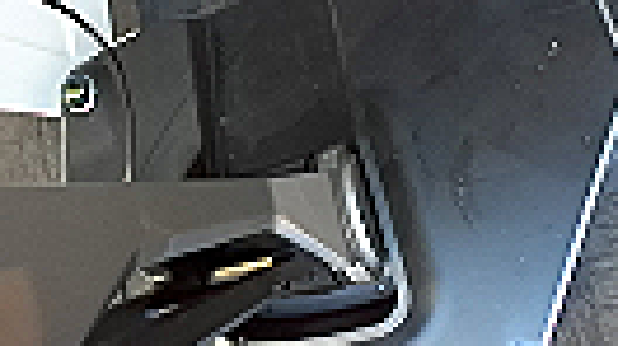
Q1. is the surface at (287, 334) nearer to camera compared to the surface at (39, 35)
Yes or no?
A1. Yes.

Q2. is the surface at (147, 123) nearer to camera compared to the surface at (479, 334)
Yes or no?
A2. No.

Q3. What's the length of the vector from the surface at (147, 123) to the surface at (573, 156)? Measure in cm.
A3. Just about 46.6 centimetres.

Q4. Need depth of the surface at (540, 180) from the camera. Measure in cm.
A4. Roughly 35.1 centimetres.

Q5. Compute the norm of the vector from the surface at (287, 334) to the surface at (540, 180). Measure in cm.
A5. Around 27.9 centimetres.

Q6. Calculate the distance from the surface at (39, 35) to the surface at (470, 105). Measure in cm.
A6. About 66.7 centimetres, straight-line.

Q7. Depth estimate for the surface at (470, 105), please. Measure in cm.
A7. Roughly 37.9 centimetres.

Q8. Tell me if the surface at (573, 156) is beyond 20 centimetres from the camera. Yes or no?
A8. Yes.

